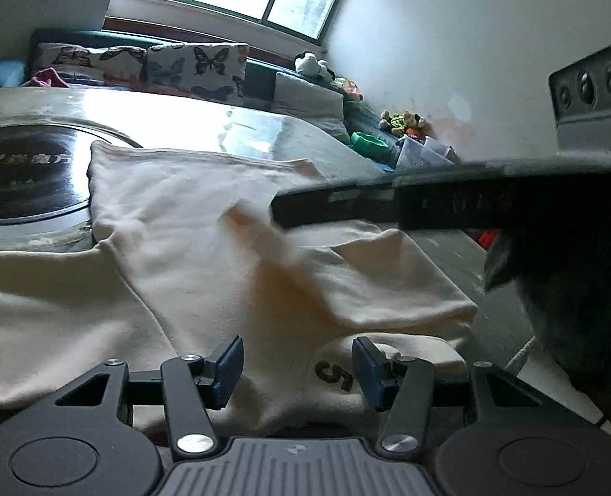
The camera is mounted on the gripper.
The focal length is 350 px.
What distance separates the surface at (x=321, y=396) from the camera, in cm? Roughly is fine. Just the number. 16
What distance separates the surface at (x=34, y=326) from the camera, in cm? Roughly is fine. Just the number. 13
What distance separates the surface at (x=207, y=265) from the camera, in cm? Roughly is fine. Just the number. 23
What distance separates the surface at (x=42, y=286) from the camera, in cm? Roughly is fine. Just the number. 15
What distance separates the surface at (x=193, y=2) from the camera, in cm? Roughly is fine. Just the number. 221
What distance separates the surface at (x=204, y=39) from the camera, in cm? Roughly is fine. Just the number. 215
